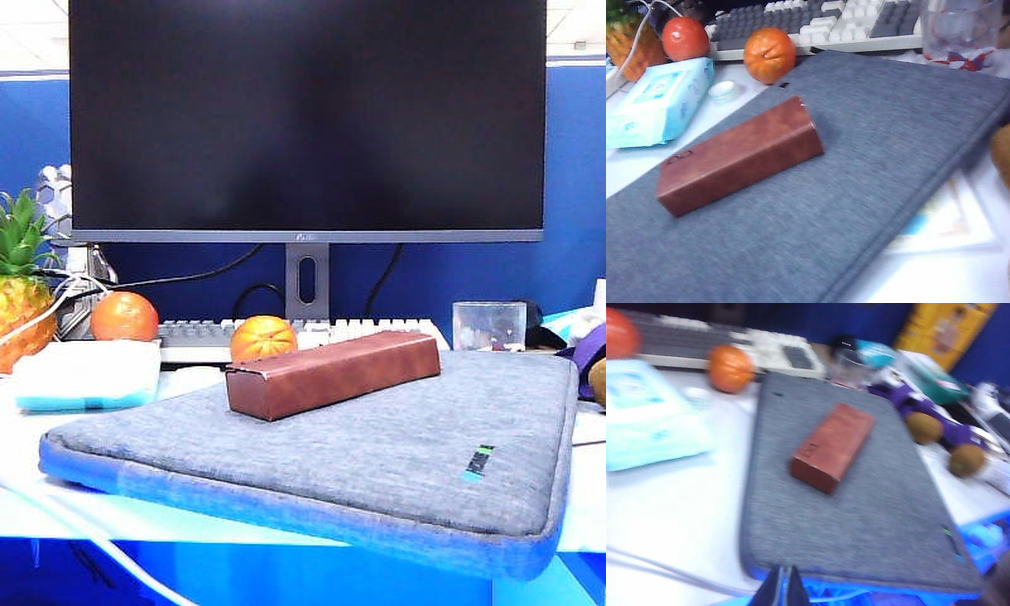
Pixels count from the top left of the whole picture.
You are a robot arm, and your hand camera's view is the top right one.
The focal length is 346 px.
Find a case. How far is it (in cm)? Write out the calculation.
Location: (740, 153)
Opposite edges: (657, 198), (813, 122)
Span in pixels = sqrt((813 - 657)**2 + (198 - 122)**2) = 174 px
Actual span ~ 16.0 cm
Distance = focal length * actual span / span in pixels = 346 * 16.0 / 174 = 31.8 cm
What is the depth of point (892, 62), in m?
0.403
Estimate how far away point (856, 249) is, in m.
0.249
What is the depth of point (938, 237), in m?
0.266
